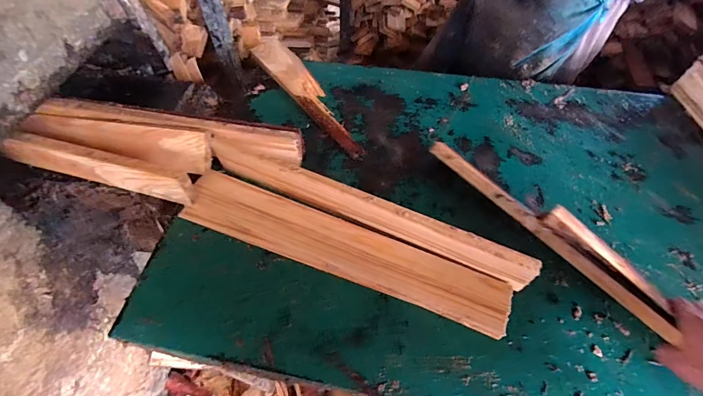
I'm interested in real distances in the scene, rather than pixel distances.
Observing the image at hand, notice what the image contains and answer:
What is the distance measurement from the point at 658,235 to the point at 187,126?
782 mm

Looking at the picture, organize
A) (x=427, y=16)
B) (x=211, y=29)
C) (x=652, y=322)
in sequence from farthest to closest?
(x=427, y=16) → (x=211, y=29) → (x=652, y=322)

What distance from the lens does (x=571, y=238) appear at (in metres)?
0.480

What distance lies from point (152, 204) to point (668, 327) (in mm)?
769

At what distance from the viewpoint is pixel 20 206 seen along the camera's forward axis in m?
0.574

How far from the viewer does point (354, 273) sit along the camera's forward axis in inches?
20.67

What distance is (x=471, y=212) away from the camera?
59.7 cm

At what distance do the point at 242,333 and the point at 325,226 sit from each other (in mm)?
191

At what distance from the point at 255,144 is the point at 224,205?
11.3 centimetres

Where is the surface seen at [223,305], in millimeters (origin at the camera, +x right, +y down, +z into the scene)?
(-184, 154, 515)

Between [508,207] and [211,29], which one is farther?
[211,29]

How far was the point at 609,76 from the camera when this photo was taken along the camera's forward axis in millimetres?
1414

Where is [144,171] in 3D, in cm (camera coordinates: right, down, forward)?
(-30.4, -3.9, 52.7)

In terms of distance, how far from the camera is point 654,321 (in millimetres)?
448

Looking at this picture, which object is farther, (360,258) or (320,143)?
(320,143)

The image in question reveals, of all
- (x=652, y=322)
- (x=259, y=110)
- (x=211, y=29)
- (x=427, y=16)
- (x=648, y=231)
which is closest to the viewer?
(x=652, y=322)

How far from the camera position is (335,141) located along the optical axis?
681 millimetres

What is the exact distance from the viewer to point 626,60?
1.366 meters

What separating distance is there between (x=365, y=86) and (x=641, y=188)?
1.786ft

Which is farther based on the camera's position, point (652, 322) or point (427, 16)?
point (427, 16)

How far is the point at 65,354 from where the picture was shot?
710mm

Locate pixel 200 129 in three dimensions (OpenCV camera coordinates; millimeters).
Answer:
(-249, -113, 590)

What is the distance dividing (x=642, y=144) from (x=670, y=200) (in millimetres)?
123
